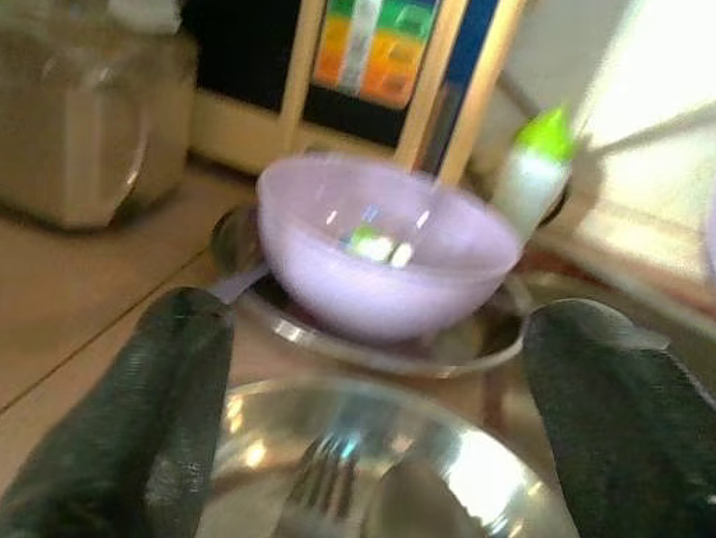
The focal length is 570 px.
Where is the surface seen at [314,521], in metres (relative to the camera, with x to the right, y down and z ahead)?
(-0.015, 0.086, 0.188)

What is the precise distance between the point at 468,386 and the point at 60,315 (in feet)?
0.669

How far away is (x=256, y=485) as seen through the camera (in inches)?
7.72

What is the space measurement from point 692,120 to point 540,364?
49.3 centimetres

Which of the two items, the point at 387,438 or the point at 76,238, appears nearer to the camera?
the point at 387,438

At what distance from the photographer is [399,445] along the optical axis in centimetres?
20.7

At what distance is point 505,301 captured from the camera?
32.7 cm

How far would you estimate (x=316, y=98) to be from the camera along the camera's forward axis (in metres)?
0.383

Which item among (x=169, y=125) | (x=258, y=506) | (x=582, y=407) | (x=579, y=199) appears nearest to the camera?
(x=582, y=407)

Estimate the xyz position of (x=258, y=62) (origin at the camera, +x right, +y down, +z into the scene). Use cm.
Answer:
(-6.7, -13.9, 38.1)

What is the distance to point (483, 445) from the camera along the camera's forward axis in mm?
199

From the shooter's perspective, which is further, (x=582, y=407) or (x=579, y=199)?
(x=579, y=199)

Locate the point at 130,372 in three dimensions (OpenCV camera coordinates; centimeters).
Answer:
(-2.9, 1.3, 7.0)

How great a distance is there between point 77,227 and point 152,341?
0.937 ft

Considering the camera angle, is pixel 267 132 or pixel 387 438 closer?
pixel 387 438

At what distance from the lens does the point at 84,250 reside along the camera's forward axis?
0.310 metres

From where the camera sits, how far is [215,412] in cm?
8.2

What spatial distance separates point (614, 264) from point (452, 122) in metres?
0.240

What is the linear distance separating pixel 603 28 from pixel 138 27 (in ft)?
1.249

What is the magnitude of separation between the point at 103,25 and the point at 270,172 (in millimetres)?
104

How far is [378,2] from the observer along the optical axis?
1.158 feet

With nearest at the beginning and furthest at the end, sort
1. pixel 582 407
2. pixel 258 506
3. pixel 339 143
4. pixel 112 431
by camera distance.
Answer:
pixel 112 431
pixel 582 407
pixel 258 506
pixel 339 143

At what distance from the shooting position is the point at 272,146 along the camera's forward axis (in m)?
0.403
